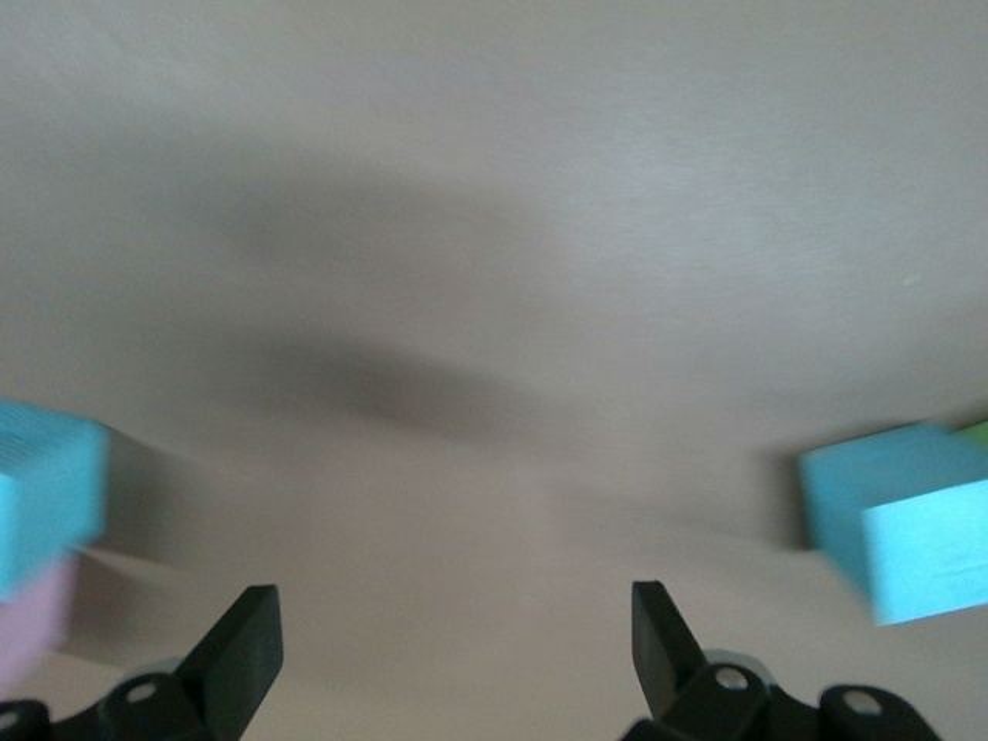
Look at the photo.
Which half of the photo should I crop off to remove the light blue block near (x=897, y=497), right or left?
right
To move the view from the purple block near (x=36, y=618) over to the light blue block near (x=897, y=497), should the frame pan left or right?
right
